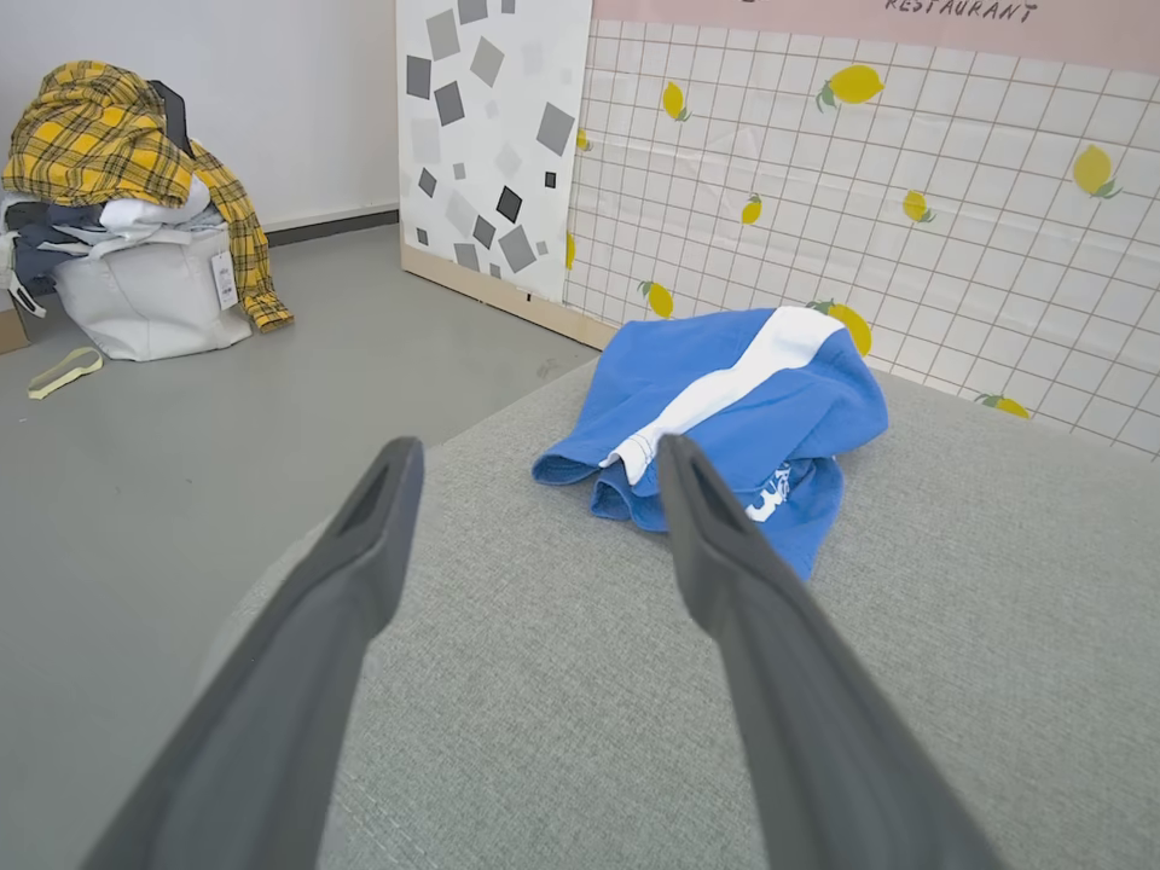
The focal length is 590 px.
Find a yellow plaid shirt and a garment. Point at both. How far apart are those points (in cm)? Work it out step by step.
Yellow plaid shirt: at (106, 144), depth ≈ 94.8 cm
Garment: at (723, 411), depth ≈ 32.8 cm
Gap in the image plane ≈ 89.8 cm
Depth gap = 94.8 − 32.8 = 62.0 cm
Distance = √(gap in the image plane² + depth gap²) = √(89.8² + 62.0²) = 109.1 cm
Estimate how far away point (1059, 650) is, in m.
0.244
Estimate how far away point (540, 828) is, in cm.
19.5
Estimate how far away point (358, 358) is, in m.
1.228
